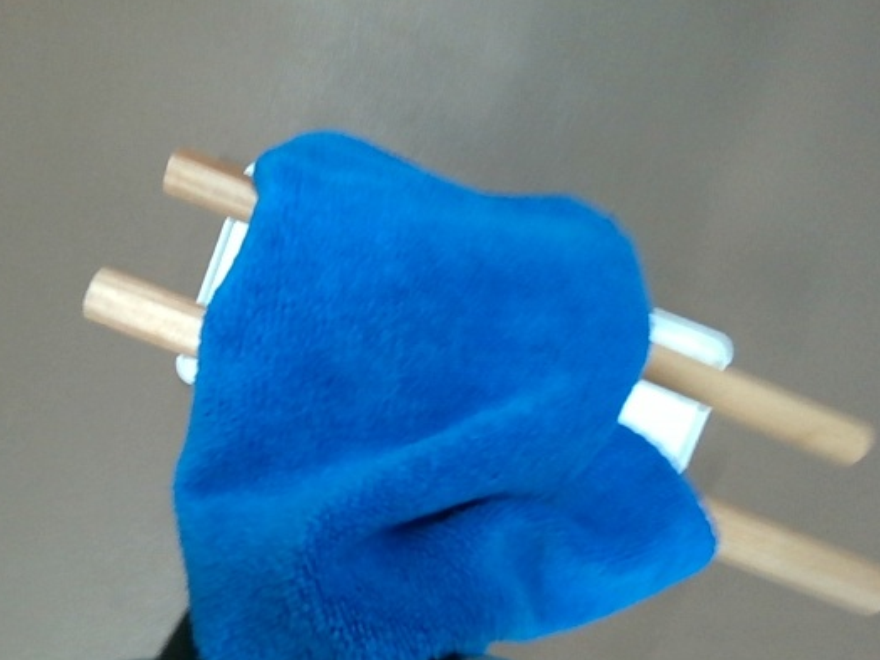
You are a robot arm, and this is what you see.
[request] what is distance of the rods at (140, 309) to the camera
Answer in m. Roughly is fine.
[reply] 0.16
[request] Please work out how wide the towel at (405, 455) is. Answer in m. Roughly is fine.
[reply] 0.11
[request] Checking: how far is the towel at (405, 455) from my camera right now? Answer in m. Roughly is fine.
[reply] 0.13
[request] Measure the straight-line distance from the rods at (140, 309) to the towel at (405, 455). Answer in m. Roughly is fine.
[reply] 0.08
